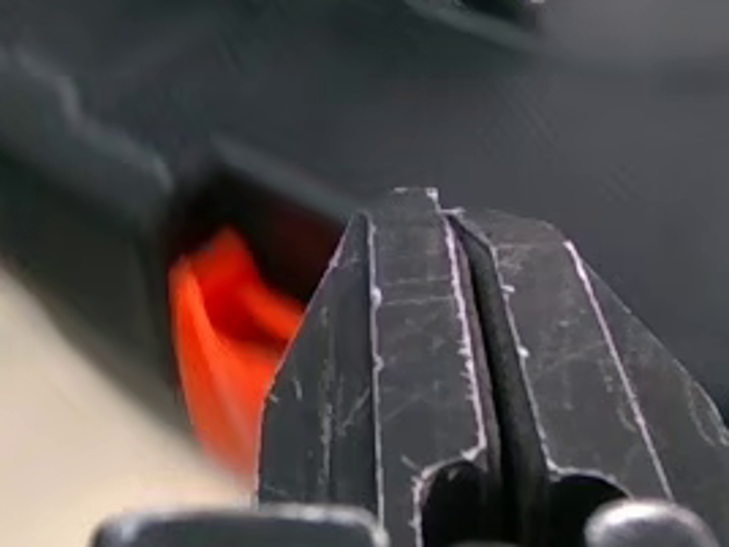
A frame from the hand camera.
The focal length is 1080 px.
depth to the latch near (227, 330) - 14 cm
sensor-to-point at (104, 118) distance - 15 cm
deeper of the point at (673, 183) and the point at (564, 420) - the point at (673, 183)
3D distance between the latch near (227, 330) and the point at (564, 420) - 8 cm
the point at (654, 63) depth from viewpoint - 15 cm
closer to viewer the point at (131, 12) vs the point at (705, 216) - the point at (705, 216)
